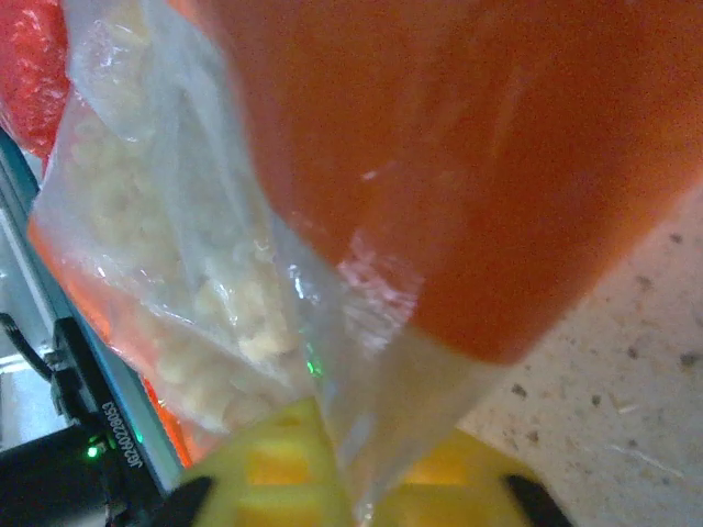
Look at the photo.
how far is it the point at (414, 286) to the point at (579, 391)
Report lengths in cm. Write numbers in words.
Three centimetres.

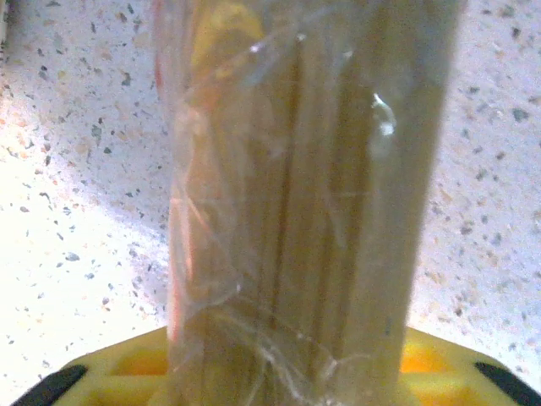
how far is it the point at (89, 190) to the point at (379, 368)
Report lengths in cm. Write numbers in words.
Nine centimetres.

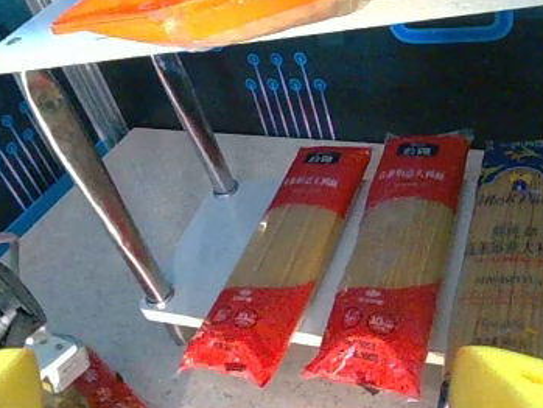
how far is it the point at (329, 242) to the point at (296, 19)
Report lengths in cm. Write numbers in words.
Thirty-two centimetres.

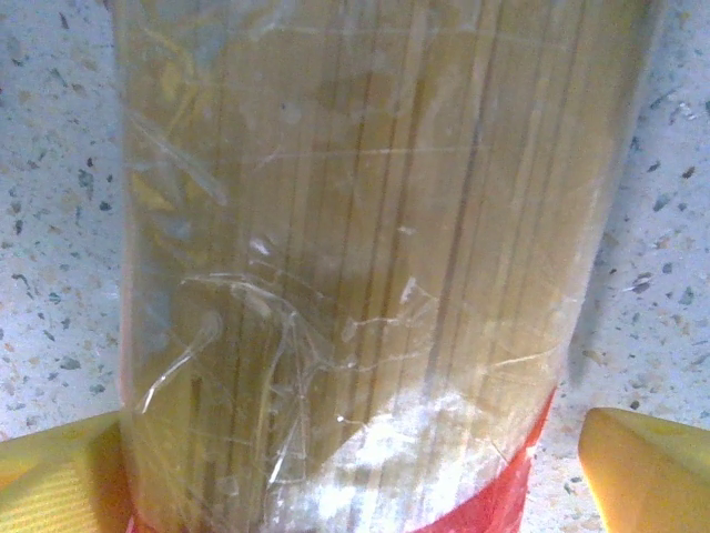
how far is it the point at (89, 223) to the point at (214, 504)
Report lengths in cm. Write numbers in words.
Six centimetres.

